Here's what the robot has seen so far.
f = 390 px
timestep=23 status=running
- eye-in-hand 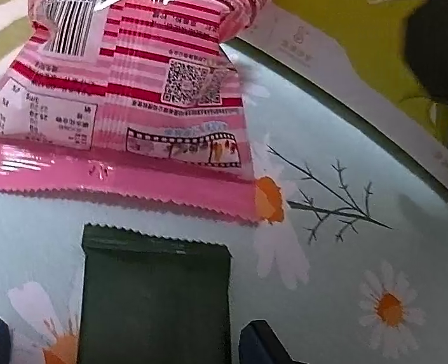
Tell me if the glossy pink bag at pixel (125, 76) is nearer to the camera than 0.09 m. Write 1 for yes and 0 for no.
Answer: 0
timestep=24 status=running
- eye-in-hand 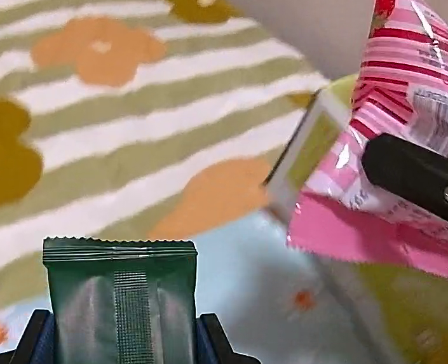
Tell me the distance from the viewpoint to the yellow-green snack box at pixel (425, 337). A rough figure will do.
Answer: about 0.26 m
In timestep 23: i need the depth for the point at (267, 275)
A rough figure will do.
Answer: about 0.15 m
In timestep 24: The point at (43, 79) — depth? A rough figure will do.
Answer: about 0.70 m
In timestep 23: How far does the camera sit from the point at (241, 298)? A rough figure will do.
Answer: about 0.14 m
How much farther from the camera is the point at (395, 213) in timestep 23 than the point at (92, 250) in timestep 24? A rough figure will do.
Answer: 0.06 m
